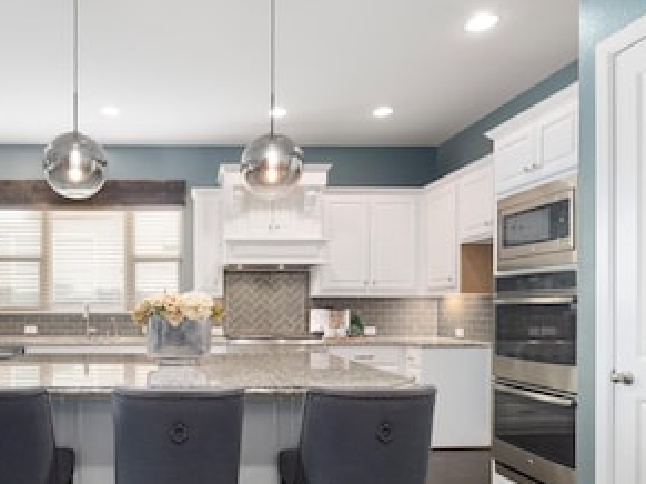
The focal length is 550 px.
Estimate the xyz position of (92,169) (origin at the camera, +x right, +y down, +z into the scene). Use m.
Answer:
(-1.17, -0.37, 2.68)

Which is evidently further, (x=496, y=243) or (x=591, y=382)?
(x=496, y=243)

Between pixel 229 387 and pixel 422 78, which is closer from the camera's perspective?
pixel 229 387

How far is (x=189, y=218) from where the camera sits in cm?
574

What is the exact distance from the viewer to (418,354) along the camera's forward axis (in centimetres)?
505

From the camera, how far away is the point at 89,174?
2.68m

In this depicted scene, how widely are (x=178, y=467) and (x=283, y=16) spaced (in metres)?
2.68

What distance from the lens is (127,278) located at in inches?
219

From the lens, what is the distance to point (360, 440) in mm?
1902

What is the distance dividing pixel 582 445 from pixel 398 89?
2.89m

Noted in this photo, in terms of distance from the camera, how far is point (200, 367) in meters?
2.61

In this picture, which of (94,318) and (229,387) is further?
(94,318)

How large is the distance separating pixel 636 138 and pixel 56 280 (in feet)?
15.9

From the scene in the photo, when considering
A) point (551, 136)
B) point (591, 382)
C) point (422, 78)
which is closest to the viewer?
point (591, 382)

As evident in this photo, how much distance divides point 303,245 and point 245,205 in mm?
684

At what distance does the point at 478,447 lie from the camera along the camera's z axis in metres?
5.12

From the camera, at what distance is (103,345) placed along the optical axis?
196 inches

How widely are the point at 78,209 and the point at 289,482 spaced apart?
4340 mm

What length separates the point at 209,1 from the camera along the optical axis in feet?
10.4

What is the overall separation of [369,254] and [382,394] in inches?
157

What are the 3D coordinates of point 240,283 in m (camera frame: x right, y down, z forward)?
(-0.89, 0.44, 5.80)

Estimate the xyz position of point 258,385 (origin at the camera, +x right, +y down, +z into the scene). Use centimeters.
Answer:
(-26, 56, 211)

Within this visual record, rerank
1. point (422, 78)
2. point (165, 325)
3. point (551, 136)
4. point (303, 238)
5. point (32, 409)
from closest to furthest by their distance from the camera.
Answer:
point (32, 409) < point (165, 325) < point (551, 136) < point (422, 78) < point (303, 238)
